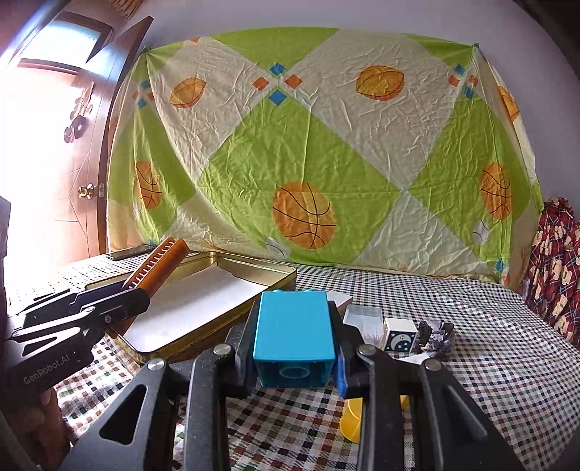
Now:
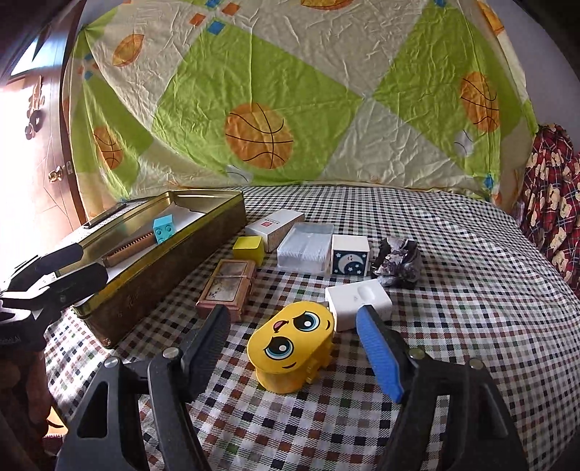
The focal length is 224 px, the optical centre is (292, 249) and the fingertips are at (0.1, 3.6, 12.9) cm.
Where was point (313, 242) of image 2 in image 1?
[368, 323]
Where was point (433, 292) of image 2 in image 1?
[462, 362]
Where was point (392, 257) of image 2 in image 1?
[435, 336]
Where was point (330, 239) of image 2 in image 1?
[382, 321]
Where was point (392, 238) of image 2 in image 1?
[430, 321]
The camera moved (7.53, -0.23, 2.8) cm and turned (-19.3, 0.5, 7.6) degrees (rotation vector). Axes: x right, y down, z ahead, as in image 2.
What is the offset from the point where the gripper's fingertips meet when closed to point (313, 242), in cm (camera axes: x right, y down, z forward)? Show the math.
Match in image 1: (368, 323)
Lens distortion: too large to triangulate
Estimated depth: about 24.4 cm
Right of the camera = (x - centre x) * depth / focal length = (313 - 292) * 24.4 / 224 = 2.3 cm
Down from the camera = (y - centre y) * depth / focal length = (242 - 249) * 24.4 / 224 = -0.8 cm
From the fingertips = (right, down, depth) - fingertips = (2.3, -0.8, 24.4) - (0.1, 3.6, 12.9) = (2.2, -4.4, 11.5) cm
Between the fingers? no
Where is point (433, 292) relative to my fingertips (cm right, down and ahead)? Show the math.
Match in image 1: (462, 362)
Lens distortion: too large to triangulate
Estimated depth: about 19.0 cm
Right of the camera: about 14.1 cm
Down from the camera: about 4.3 cm
From the fingertips = (right, down, depth) - fingertips = (14.1, 4.3, 19.0) - (0.1, 3.6, 12.9) = (14.0, 0.7, 6.1) cm
Between the fingers? no
